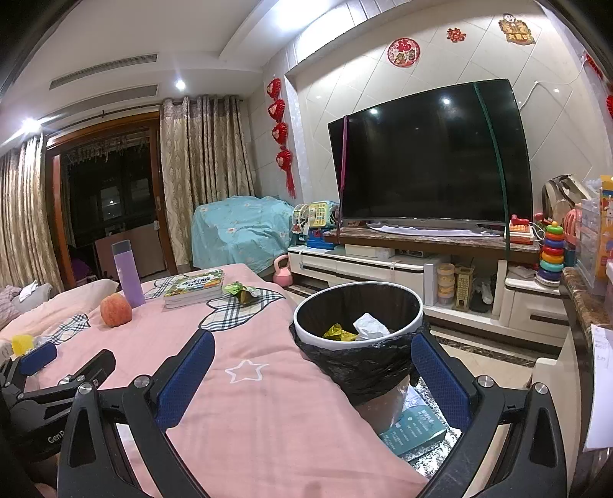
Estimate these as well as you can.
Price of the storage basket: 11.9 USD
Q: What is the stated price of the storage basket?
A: 11.9 USD
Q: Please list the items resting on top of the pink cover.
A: A purple cylinder, a round orange object, a book, and a small green and brown object.
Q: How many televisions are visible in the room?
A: There is one television visible.
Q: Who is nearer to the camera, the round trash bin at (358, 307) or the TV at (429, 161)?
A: The round trash bin.
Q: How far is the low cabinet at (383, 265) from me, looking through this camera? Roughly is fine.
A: Approximately 115 cm.
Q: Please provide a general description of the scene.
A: The photo shows a furnished indoor room with a pink-covered surface in the foreground and a large television above a low cabinet. A bin lined with a black bag stands near the centre, and patterned curtains hang beside a dark glass door. Red decorations adorn the walls, and the gripper's two fingers are visible at the bottom.
